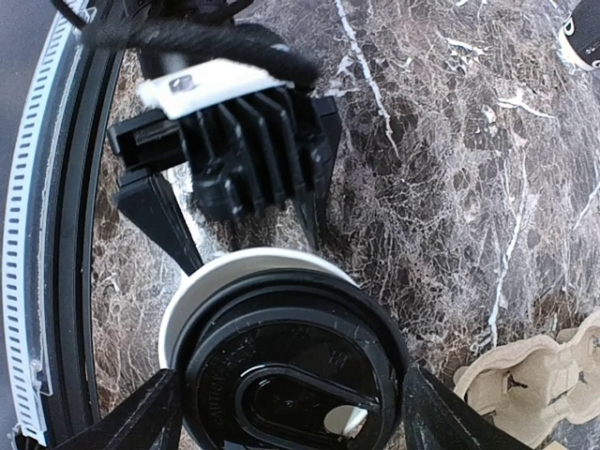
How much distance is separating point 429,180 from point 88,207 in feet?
0.908

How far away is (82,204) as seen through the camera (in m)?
0.236

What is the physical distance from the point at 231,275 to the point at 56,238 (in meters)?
0.220

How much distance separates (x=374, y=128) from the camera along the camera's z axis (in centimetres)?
23.0

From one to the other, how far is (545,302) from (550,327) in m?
0.026

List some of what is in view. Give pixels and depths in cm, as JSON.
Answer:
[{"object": "lid", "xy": [291, 367], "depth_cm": 9.3}]

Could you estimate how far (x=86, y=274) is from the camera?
0.757ft

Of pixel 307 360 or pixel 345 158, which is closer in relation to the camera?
pixel 307 360

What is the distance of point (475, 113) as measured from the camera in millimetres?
227

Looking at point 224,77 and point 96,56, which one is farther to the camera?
point 96,56

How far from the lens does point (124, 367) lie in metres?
0.223

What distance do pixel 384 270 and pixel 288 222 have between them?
7.7 cm

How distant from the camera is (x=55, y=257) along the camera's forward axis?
0.233 m

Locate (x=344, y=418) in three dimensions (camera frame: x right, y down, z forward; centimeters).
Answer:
(1.8, 6.4, 9.3)

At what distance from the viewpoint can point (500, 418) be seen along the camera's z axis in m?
0.193

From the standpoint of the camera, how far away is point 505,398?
201mm

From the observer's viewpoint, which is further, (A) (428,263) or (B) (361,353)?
(A) (428,263)

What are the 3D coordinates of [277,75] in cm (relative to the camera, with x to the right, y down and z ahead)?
(-0.3, -3.3, 6.6)
